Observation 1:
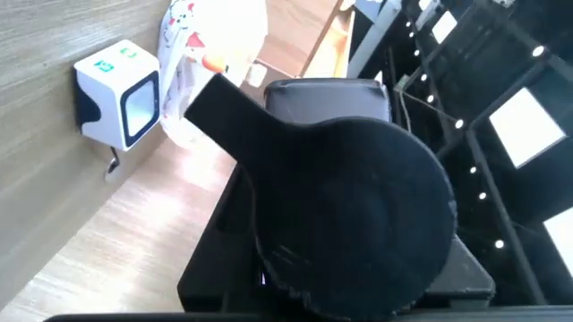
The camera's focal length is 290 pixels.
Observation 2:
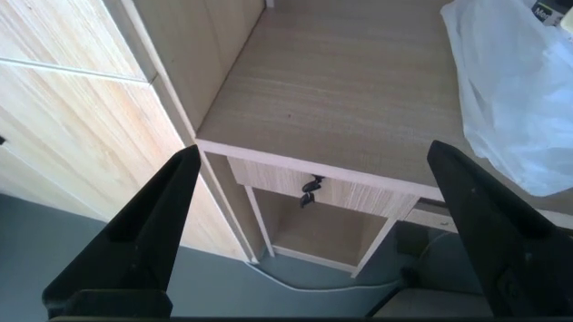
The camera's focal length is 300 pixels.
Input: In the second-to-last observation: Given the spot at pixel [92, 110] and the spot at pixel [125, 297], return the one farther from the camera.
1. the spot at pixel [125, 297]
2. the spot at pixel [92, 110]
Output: 1.
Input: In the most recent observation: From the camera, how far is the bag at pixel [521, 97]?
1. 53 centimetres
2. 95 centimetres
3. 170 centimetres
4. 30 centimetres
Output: 4.
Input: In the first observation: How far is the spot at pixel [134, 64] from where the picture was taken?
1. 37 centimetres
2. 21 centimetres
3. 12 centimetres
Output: 1.
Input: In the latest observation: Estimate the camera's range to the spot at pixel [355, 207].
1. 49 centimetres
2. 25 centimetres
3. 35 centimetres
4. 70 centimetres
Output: 1.
